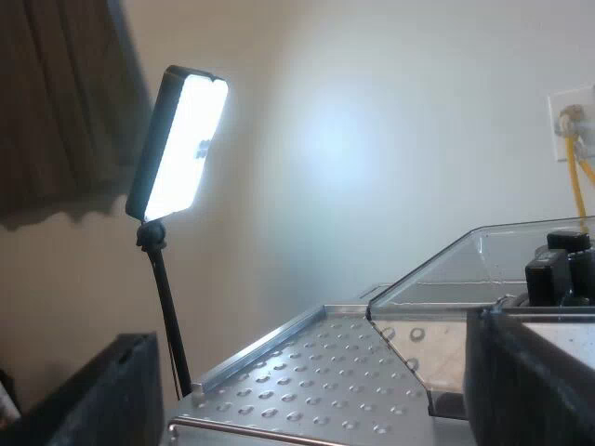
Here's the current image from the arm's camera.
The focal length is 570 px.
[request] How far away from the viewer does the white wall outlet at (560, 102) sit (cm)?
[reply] approx. 98.6 cm
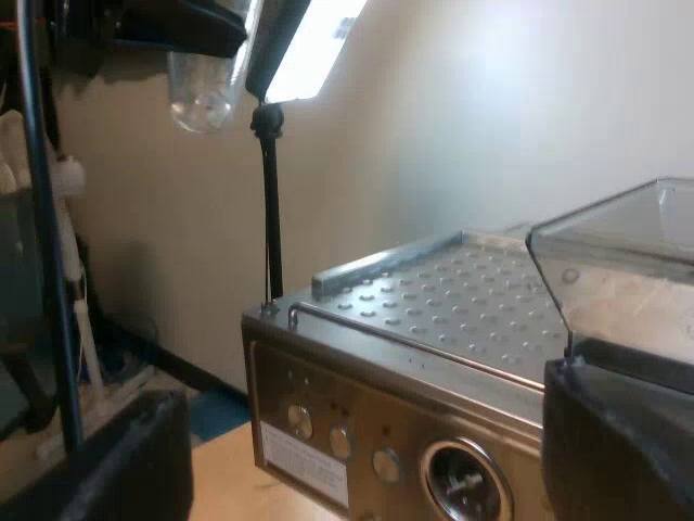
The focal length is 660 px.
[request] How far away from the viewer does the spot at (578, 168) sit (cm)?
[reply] approx. 115.2 cm
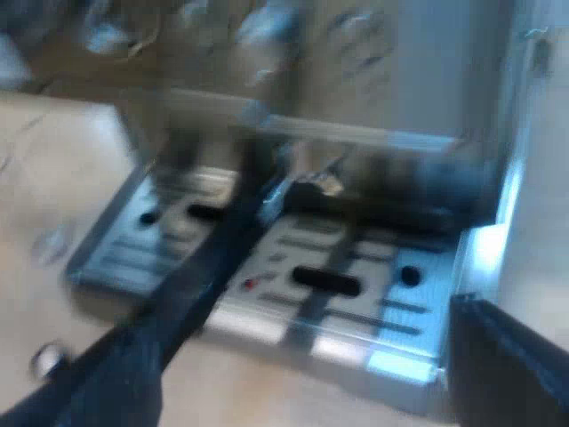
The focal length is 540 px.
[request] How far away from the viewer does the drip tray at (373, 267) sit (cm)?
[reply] approx. 38.5 cm
